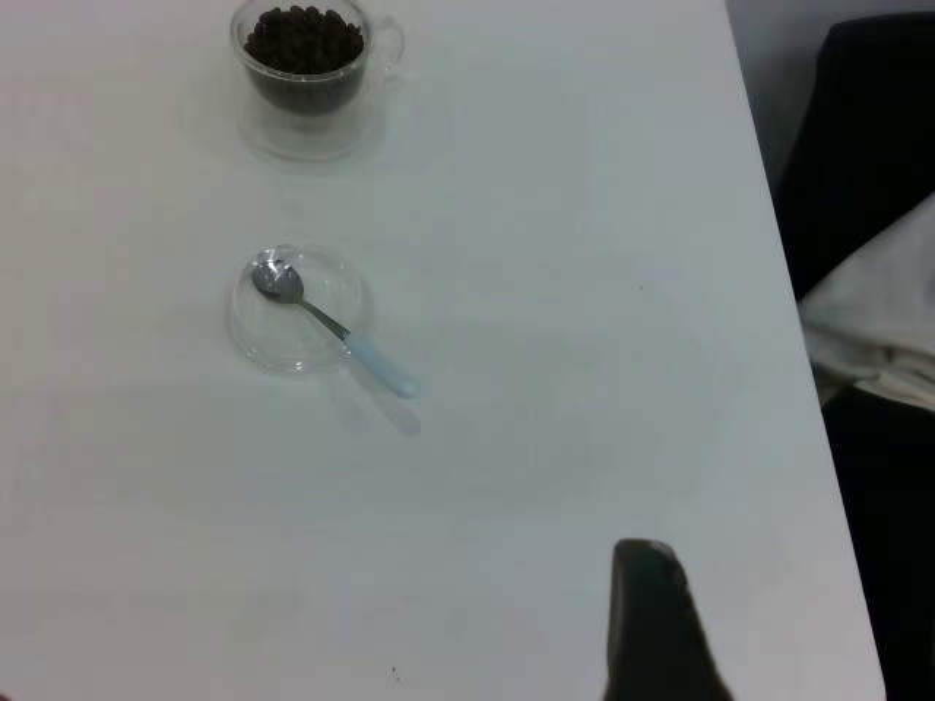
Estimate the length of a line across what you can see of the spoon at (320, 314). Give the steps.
Actual span ~ 12.8 cm
Endpoints: (257, 264), (419, 394)
Apparent span = sqrt((419 - 257)**2 + (394 - 264)**2) = 208 px
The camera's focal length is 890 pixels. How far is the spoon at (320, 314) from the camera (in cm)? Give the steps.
Depth = focal length * actual span / apparent span = 890 * 12.8 / 208 = 54.8 cm
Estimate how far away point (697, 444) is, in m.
0.517
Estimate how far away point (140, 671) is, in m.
0.426
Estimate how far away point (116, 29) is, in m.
0.638
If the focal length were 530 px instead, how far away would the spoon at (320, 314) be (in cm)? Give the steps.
Depth = focal length * actual span / apparent span = 530 * 12.8 / 208 = 32.6 cm
